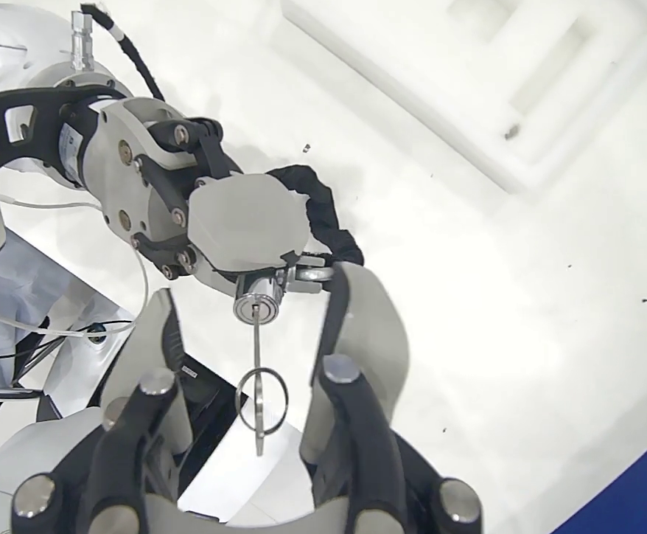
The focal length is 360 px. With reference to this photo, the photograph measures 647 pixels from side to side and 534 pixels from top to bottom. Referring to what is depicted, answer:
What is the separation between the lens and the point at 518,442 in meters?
0.444

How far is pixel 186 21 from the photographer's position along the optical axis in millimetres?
371

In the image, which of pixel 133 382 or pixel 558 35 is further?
pixel 558 35

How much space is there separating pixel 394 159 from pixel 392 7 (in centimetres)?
13.8

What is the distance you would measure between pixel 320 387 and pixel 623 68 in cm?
42.9

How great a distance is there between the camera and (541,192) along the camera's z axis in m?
0.400

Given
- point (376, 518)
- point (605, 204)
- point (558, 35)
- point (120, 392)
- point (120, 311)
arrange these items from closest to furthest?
point (376, 518)
point (120, 392)
point (558, 35)
point (605, 204)
point (120, 311)

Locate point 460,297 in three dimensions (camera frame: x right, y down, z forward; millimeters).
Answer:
(151, 34, 418)

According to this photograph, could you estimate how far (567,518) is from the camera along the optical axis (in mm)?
460

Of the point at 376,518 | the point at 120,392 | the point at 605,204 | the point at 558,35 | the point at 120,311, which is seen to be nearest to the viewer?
the point at 376,518

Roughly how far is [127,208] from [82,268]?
324mm

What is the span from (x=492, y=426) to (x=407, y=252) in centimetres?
24.0

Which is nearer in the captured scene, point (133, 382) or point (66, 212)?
point (133, 382)

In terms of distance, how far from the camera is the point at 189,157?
0.156 metres

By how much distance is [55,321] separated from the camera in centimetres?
63.6

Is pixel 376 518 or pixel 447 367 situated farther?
pixel 447 367

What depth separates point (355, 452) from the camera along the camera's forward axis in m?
0.068

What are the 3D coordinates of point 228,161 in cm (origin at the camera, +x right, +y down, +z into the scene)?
(-4.5, -5.0, 16.4)

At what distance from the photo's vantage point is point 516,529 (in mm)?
464

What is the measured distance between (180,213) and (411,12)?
32.3 centimetres

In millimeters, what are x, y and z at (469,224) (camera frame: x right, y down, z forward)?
(154, -45, 406)

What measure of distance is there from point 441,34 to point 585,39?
13.1 centimetres

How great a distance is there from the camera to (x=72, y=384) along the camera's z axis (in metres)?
0.718
